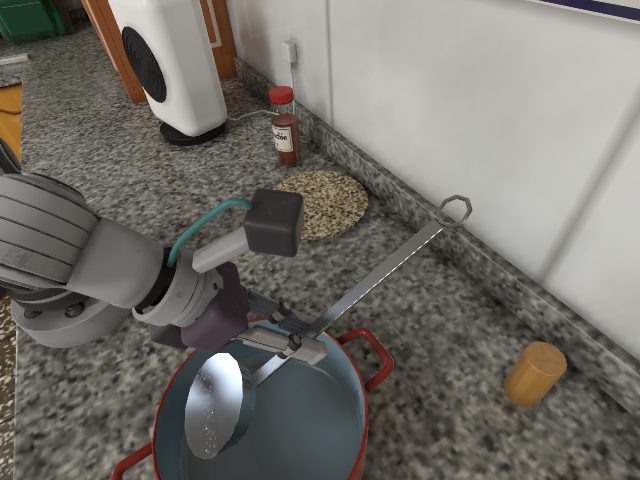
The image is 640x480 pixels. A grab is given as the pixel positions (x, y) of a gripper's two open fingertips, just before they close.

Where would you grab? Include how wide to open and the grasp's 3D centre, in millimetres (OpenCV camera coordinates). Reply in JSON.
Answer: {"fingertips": [[268, 134], [303, 129]], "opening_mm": 76, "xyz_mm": [-72, -230, 790]}

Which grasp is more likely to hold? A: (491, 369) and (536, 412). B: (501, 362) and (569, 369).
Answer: B

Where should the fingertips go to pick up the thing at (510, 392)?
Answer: [[509, 352], [564, 391]]

